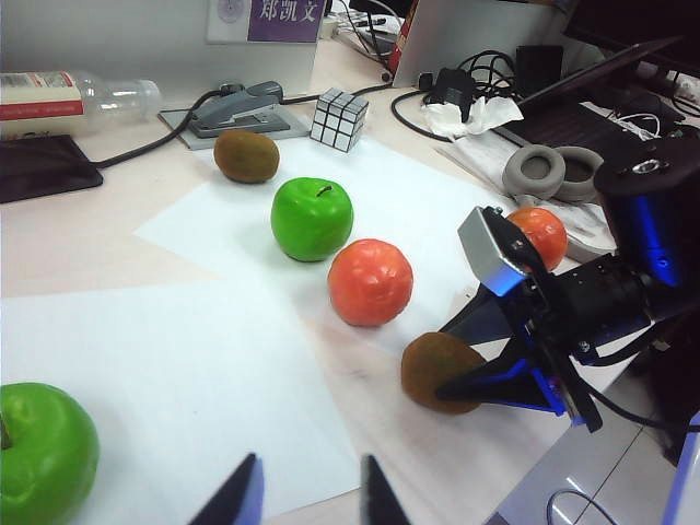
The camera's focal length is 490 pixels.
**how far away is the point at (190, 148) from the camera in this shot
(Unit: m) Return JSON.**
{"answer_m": 0.591}

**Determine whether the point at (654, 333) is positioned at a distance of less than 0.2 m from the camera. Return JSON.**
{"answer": false}

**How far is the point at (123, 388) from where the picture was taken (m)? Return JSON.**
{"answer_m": 0.343}

